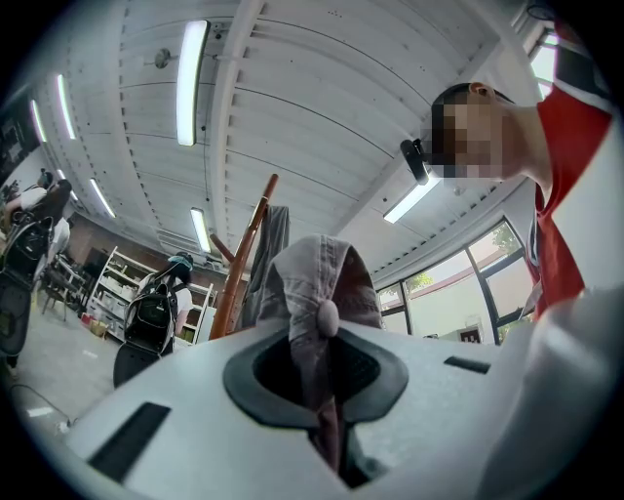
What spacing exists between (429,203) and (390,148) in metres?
1.15

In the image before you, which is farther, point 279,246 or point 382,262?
point 382,262

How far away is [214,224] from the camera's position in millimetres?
2569

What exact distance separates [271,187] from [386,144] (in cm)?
153.4

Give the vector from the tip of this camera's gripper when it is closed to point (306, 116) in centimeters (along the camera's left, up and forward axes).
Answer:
(6.3, 135.3, 105.5)

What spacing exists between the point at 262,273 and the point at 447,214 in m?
3.01

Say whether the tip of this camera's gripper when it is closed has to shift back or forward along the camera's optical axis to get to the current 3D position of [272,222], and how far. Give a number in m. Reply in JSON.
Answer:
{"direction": "forward", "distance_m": 0.357}

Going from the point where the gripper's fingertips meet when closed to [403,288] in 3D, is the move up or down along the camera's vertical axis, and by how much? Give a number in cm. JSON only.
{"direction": "down", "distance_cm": 93.5}

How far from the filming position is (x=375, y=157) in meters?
1.45

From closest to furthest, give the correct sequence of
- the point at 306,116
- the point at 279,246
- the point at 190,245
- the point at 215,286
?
the point at 279,246 < the point at 306,116 < the point at 190,245 < the point at 215,286

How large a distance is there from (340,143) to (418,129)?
86.8 cm

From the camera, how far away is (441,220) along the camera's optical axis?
6.884ft

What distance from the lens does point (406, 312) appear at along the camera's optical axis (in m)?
2.96

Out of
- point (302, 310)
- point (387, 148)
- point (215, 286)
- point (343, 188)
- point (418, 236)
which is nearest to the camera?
point (302, 310)

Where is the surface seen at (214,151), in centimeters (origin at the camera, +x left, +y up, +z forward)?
(110.2, 109.7, 131.4)

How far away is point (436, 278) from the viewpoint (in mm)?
2710

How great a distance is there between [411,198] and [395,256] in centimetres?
194.5

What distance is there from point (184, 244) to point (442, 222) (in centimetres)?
556.8

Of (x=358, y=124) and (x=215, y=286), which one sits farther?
(x=215, y=286)

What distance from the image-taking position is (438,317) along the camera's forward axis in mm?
2397

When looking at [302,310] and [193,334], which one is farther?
[193,334]

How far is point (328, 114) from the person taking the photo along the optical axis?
3.728 feet

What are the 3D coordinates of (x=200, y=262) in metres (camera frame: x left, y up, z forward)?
(3.017, -0.371, 3.410)

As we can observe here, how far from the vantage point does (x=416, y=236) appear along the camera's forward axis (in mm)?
2506

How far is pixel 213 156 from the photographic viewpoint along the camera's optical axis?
1361 mm

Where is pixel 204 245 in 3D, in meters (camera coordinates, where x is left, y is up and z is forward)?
(2.119, 0.056, 2.516)

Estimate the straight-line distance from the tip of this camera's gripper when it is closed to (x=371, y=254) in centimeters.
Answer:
321.7
